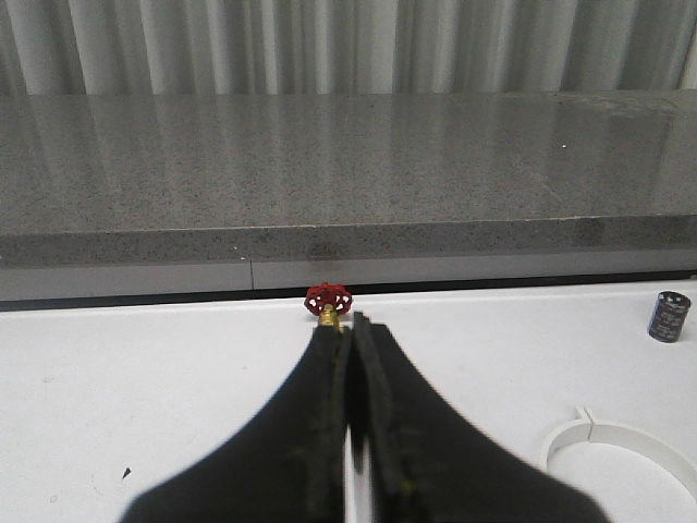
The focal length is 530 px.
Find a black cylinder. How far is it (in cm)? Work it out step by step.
Location: (671, 309)
Endpoints: (662, 341), (676, 292)
Span in pixels = sqrt((676 - 662)^2 + (341 - 292)^2) = 51 px
Real span ≈ 5.3 cm
Distance from the camera = focal length * real span / span in pixels = 530 * 5.3 / 51 = 55.1 cm
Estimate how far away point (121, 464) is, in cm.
42.4
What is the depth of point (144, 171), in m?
0.725
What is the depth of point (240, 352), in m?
0.544
